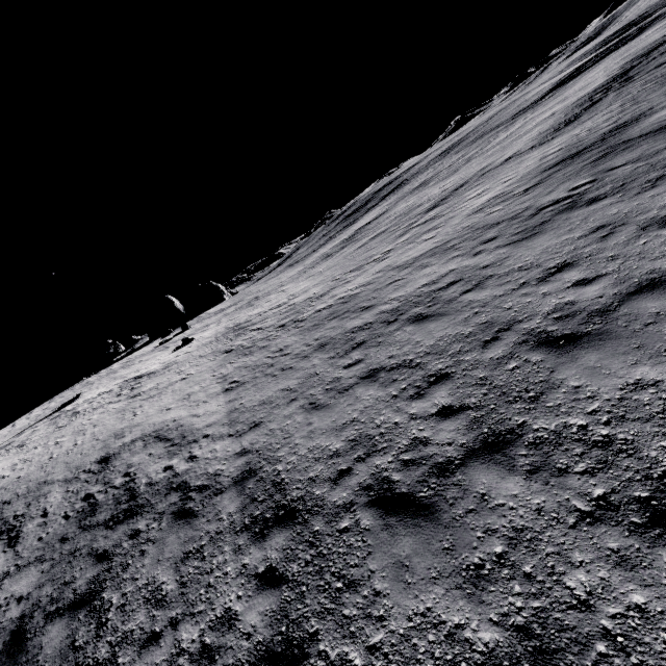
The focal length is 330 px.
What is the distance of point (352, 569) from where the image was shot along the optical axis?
4754 millimetres

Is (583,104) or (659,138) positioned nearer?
(659,138)

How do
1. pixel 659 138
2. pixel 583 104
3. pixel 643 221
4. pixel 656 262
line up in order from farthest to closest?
pixel 583 104, pixel 659 138, pixel 643 221, pixel 656 262

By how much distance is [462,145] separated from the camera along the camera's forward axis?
2020 inches

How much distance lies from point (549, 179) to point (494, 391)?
12.5 m

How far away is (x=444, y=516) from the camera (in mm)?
4621

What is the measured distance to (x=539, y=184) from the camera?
14117 mm

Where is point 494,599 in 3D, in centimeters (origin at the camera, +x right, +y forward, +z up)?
(174, 357, -286)

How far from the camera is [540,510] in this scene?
4020 millimetres

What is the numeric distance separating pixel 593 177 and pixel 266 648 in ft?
49.9

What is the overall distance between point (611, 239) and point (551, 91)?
154 ft

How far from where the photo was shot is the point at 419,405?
22.3 feet

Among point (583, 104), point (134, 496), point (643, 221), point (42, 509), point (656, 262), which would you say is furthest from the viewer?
point (583, 104)

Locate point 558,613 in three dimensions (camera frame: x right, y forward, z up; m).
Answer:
(2.17, 3.21, -2.70)

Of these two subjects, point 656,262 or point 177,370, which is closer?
point 656,262

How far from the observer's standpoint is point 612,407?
178 inches

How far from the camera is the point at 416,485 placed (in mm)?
5273

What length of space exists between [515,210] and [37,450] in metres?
27.0

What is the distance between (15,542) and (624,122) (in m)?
28.4

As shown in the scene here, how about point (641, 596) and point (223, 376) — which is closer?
point (641, 596)

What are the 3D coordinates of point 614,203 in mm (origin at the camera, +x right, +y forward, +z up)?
(7628, 9023, 3511)

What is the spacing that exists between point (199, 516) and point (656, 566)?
801 centimetres

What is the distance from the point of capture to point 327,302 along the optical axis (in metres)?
18.3
